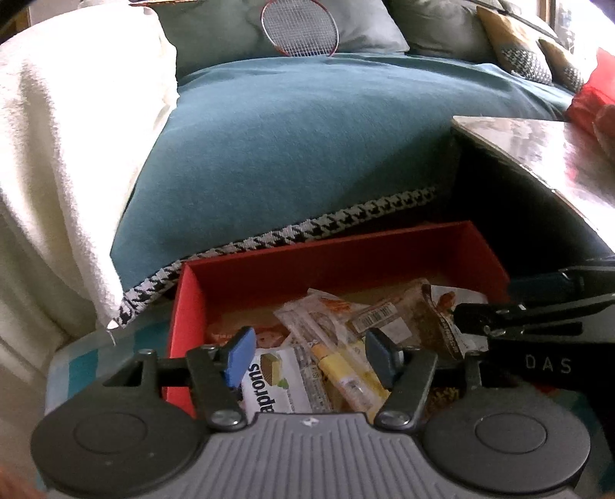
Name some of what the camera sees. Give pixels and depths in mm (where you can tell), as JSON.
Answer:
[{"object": "badminton racket", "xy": [300, 27], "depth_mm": 548}, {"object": "white throw", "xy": [69, 153]}, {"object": "red box", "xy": [338, 253], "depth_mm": 259}, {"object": "houndstooth hem", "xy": [307, 229], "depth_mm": 264}, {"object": "yellow snack bar", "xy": [346, 374], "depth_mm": 186}]

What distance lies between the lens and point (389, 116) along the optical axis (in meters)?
0.26

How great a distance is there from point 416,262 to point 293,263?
4.98 inches

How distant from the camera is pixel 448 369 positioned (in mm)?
88

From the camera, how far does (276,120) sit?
0.24m

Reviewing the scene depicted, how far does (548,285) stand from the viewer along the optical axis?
0.462ft

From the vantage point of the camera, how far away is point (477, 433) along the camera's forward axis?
0.05 m

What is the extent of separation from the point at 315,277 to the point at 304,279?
11 mm

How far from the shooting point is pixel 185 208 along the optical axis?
221 mm

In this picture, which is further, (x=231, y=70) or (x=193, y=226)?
(x=231, y=70)

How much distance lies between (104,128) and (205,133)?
0.323ft

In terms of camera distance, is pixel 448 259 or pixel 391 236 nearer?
pixel 391 236

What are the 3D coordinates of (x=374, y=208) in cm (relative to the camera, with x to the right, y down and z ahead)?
(6.8, -6.1, 29.0)

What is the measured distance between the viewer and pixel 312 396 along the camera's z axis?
180 mm

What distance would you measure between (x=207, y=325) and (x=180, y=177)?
0.14m

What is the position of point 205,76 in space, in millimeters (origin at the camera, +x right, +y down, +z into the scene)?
(-214, -389, 463)

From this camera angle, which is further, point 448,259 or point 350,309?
point 448,259

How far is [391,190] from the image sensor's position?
28.8 centimetres
